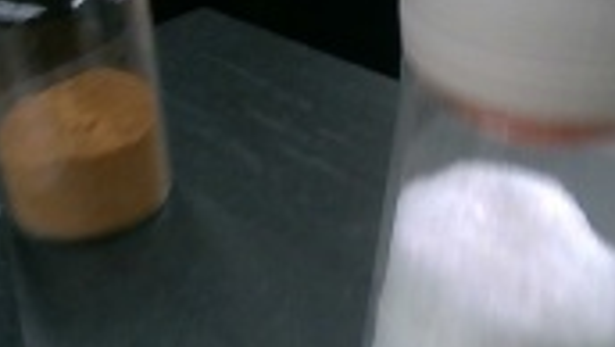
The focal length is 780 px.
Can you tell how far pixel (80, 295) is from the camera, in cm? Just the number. 24.9
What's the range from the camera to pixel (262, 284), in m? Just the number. 0.252
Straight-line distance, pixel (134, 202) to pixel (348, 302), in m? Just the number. 0.082
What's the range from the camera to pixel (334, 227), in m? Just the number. 0.276
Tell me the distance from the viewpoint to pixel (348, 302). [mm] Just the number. 246
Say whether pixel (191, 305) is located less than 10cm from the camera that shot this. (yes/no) No.
